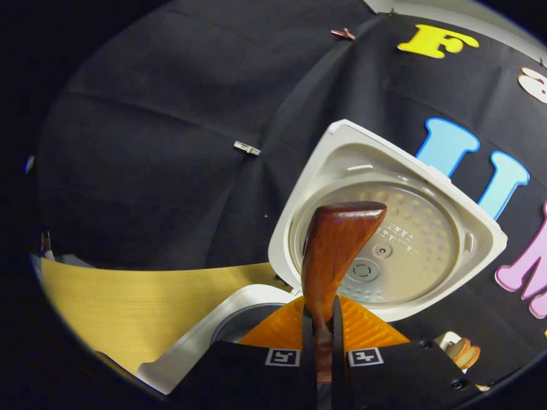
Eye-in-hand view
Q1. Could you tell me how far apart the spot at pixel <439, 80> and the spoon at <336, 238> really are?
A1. approx. 0.610 m

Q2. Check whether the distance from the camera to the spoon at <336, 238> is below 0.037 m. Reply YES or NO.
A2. NO

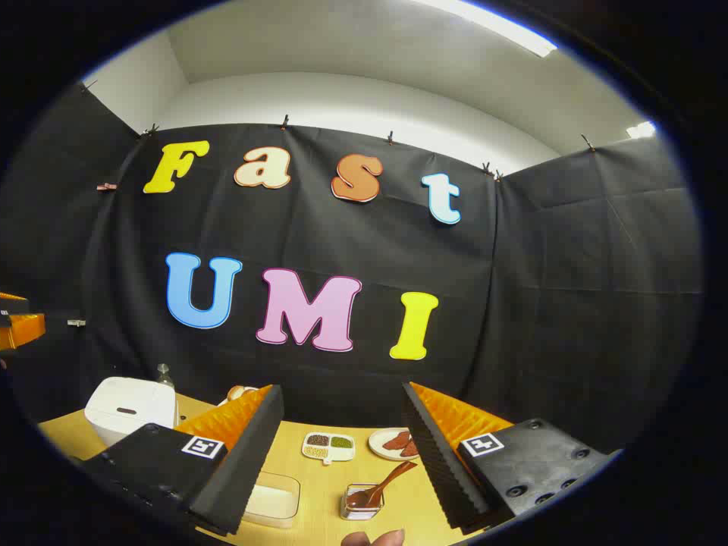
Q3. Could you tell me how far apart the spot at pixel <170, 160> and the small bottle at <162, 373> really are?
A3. approx. 0.957 m

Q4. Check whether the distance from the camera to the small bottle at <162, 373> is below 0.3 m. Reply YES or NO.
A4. NO

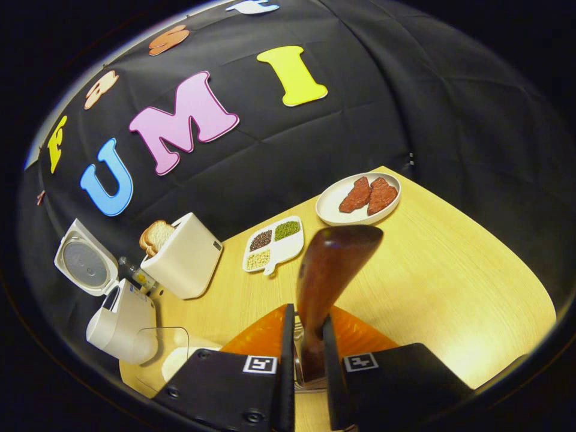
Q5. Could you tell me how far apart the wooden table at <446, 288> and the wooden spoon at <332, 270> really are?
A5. approx. 0.203 m

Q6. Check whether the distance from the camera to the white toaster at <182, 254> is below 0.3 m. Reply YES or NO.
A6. NO

